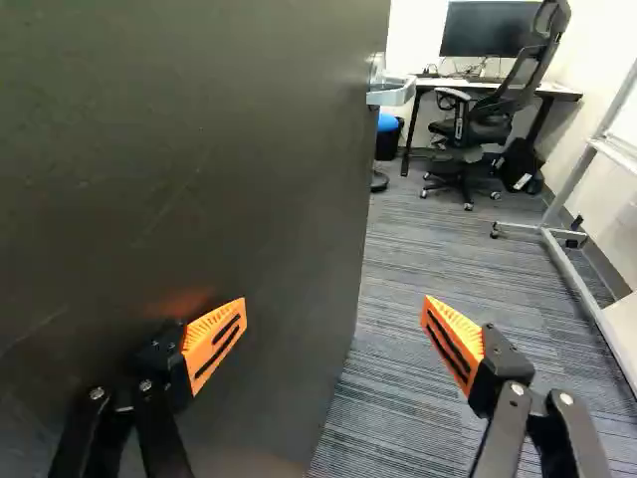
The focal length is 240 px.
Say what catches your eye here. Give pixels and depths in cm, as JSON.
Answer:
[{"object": "desk", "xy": [556, 90], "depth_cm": 174.5}]

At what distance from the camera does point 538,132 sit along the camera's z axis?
7.174ft

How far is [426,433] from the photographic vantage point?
0.84 metres

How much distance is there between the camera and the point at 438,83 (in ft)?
6.39

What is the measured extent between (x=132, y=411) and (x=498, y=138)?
2230 mm

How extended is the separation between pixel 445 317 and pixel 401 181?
7.798 feet

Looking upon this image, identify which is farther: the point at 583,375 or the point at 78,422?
the point at 583,375

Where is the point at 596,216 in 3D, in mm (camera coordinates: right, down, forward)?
(1700, -214, 1437)

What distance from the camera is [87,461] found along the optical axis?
0.248ft

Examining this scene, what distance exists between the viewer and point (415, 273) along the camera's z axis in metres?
1.42

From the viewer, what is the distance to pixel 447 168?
229.4cm

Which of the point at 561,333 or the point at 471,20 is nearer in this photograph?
the point at 561,333

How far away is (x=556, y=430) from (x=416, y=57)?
2.96m

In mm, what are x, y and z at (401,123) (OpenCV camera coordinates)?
(810, -1364, 2541)

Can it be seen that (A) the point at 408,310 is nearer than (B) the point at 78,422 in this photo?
No

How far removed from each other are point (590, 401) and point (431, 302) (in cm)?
132.7

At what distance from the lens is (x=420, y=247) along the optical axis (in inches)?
62.64

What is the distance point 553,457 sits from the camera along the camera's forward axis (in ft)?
0.30
